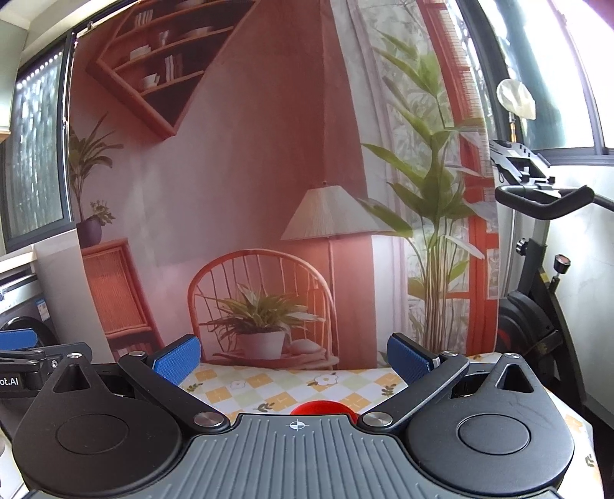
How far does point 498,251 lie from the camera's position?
68.5 cm

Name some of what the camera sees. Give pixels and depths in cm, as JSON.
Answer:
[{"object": "red bowl", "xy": [321, 407], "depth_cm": 47.5}]

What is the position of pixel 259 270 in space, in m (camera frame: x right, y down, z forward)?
(-0.089, 0.004, 0.758)

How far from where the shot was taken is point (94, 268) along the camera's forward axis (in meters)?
0.758

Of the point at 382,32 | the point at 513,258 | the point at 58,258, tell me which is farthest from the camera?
the point at 58,258

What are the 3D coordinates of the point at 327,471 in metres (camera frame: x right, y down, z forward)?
(0.006, 0.037, 0.043)

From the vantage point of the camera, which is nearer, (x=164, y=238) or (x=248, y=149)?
(x=248, y=149)

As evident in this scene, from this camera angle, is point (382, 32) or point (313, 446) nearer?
point (313, 446)

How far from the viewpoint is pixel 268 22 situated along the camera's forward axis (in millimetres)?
569

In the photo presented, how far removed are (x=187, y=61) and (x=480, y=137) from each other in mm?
847

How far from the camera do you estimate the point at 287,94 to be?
0.631m

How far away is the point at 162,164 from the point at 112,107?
0.928ft

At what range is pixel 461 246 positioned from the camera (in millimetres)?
701

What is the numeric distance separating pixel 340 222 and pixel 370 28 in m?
0.582

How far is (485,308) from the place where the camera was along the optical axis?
71.7 centimetres

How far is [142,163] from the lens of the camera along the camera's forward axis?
67.9 centimetres

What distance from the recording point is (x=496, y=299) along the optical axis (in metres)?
0.708

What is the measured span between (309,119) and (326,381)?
2.144 ft
